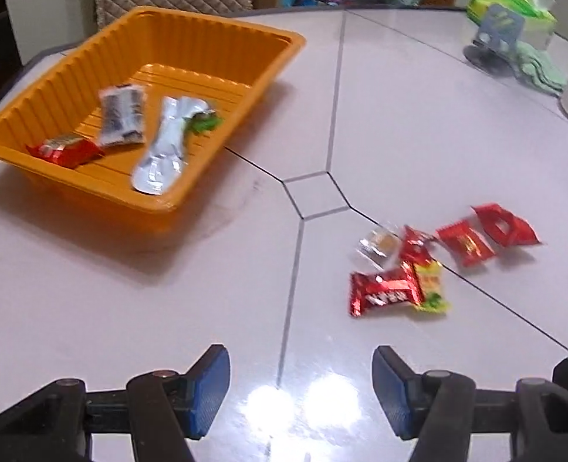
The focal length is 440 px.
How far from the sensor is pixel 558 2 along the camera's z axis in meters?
1.081

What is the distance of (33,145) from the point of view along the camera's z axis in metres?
0.359

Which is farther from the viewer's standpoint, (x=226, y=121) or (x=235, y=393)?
(x=226, y=121)

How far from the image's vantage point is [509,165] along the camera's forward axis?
17.12 inches

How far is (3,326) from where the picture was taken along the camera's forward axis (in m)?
0.277

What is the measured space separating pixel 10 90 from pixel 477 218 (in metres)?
0.555

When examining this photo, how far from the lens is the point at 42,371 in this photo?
0.856ft

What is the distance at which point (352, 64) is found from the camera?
1.724ft

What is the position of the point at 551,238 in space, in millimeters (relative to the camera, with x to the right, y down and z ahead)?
(262, 5, 374)

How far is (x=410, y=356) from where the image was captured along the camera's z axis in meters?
0.292

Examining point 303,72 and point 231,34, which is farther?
point 303,72

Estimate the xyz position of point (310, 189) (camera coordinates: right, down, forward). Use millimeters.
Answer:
(23, -36, 383)

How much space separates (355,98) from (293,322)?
286 millimetres

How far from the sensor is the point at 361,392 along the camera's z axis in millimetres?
274

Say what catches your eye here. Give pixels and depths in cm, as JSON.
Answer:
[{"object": "phone stand", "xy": [496, 32], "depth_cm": 53.2}, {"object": "red bar", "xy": [381, 292], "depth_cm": 30.8}, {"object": "black-and-white packet", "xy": [122, 113], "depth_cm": 38.8}, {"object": "yellow-green packet", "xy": [430, 287], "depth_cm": 31.4}, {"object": "orange tray", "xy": [38, 128], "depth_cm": 36.1}, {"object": "silver pouch", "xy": [165, 147], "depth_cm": 36.5}]

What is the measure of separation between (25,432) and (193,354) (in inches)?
8.48

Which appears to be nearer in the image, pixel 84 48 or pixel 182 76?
pixel 84 48
